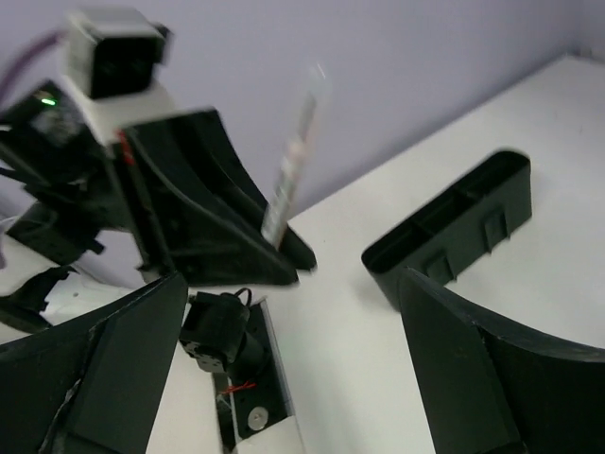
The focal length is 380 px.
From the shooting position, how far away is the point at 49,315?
358 mm

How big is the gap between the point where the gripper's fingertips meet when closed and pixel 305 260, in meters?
0.06

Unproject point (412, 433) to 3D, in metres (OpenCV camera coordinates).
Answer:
(0.116, 0.219, 0.398)

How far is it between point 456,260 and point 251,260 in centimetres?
35.0

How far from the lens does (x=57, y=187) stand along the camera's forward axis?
270 mm

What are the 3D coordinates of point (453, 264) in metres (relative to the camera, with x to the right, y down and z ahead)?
(0.189, 0.044, 0.473)

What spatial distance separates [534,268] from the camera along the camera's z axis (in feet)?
1.50

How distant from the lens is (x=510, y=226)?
19.21 inches

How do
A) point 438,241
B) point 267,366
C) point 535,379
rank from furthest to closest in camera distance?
point 267,366 > point 438,241 > point 535,379

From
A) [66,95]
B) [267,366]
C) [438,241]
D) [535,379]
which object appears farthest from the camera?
[267,366]

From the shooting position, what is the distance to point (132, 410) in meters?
0.10

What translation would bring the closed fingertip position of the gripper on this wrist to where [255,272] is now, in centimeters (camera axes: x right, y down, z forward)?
(-2.2, 0.5, 5.9)

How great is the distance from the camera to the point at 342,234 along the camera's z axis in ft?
2.13

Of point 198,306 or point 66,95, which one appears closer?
point 66,95

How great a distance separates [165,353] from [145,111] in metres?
0.15

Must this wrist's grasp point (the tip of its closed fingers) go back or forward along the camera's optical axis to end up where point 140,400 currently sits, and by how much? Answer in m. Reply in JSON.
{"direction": "back", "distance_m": 0.042}

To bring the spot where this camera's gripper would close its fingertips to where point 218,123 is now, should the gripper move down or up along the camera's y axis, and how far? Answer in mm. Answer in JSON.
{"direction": "up", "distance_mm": 86}

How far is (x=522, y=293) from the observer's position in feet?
1.45

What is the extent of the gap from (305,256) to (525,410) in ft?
0.49

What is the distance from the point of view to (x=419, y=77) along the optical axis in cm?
66.2

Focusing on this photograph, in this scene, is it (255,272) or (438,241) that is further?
(438,241)

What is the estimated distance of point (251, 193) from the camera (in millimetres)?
220

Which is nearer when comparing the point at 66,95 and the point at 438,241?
the point at 66,95

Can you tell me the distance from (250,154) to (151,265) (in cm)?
46.2

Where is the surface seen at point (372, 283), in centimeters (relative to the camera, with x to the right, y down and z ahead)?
(10.1, 7.9, 55.2)

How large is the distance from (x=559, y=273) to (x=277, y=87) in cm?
47.8

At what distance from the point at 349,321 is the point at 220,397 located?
0.22m
